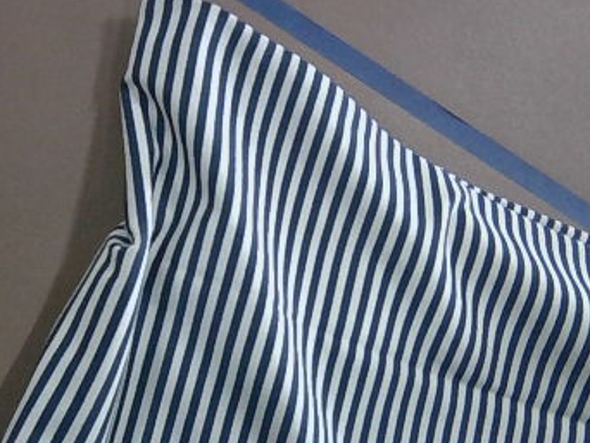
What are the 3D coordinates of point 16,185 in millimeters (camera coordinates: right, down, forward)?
(-91, -12, 255)

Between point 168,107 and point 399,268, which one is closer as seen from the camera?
point 168,107

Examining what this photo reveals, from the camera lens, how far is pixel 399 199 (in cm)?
28.8

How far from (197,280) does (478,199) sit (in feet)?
0.378

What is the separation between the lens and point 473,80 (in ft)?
1.070

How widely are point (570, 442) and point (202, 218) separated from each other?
6.25 inches

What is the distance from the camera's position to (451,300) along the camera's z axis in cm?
29.0

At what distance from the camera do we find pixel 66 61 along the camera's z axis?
0.270 m

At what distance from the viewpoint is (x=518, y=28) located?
33.9 centimetres

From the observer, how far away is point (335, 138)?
0.280 metres

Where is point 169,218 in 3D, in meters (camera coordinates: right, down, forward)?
(-0.041, -0.001, 0.260)

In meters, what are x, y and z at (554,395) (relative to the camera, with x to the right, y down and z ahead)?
(0.094, 0.064, 0.302)

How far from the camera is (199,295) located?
254 millimetres

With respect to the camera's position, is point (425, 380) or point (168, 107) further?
point (425, 380)

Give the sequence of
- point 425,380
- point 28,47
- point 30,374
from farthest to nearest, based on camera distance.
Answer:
1. point 425,380
2. point 28,47
3. point 30,374

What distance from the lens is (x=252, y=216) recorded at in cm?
26.4

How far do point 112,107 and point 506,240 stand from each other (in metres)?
0.149

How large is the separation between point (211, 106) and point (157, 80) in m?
0.020

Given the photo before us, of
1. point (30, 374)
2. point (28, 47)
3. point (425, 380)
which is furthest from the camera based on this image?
point (425, 380)

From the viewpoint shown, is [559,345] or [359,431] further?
[559,345]

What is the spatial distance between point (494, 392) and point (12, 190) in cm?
18.2

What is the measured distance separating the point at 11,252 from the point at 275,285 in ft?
0.283

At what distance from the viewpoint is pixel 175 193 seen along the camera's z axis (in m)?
0.262
